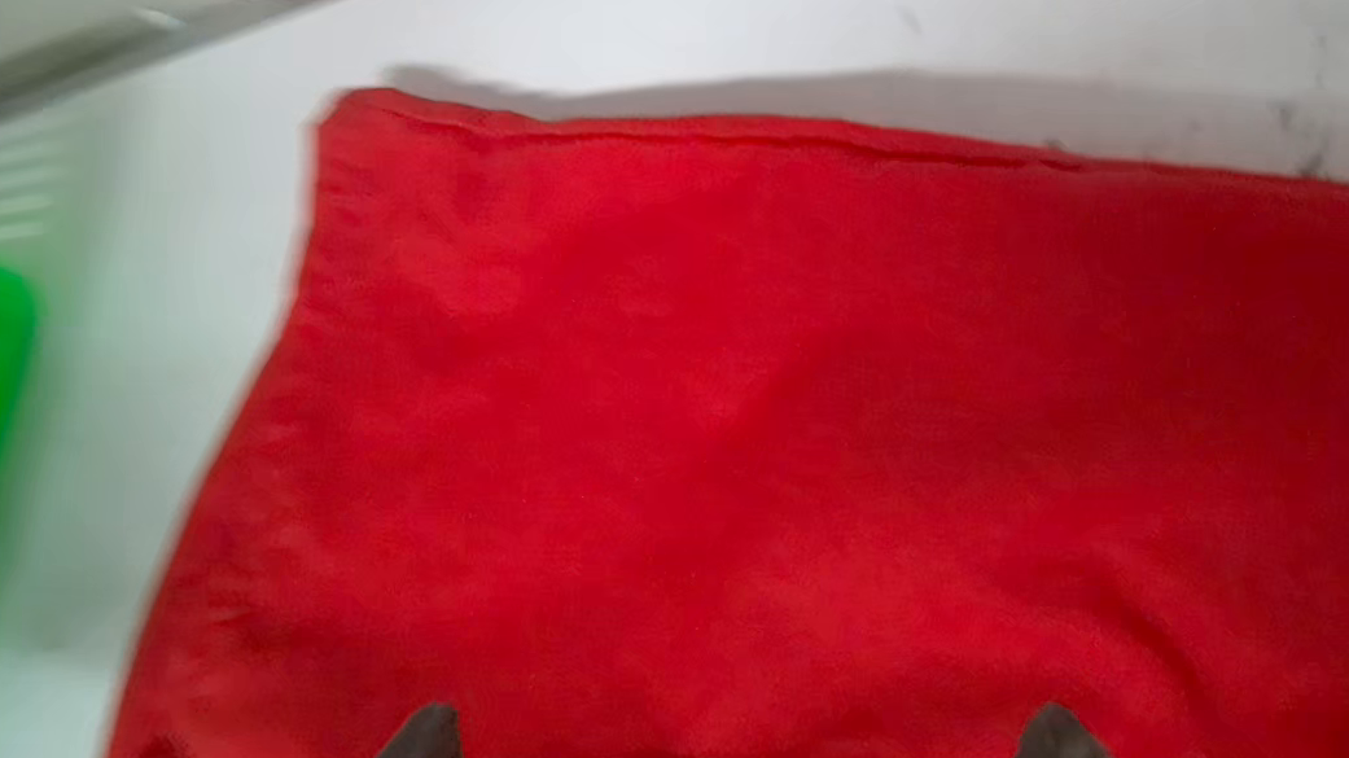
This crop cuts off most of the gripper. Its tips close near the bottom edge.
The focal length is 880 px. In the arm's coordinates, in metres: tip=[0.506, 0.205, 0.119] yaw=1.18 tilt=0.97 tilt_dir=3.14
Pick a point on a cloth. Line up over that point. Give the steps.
Cloth: at (752, 450)
Going straight down, the gripper lands at: (968, 702)
Error right in the image ≈ -0.048 m
Error up in the image ≈ 0.051 m
Image right, in the arm's axes = (cos(yaw), sin(yaw)) = (cos(1.18), sin(1.18)) = (0.381, 0.925)
Image up, in the arm's axes = (-sin(yaw), cos(yaw)) = (-0.925, 0.381)
Move = error right × image right + error up × image up = -0.048 × (0.381, 0.925) + 0.051 × (-0.925, 0.381) = (-0.065, -0.025) m
Target = tip + move = (0.506, 0.205) + (-0.065, -0.025) = (0.441, 0.180) m
Distance to move = √((-0.065)² + (-0.025)²) = 0.070 m
Lined up before moving (within 0.02 m)? 0.070 ≥ 0.02, so no
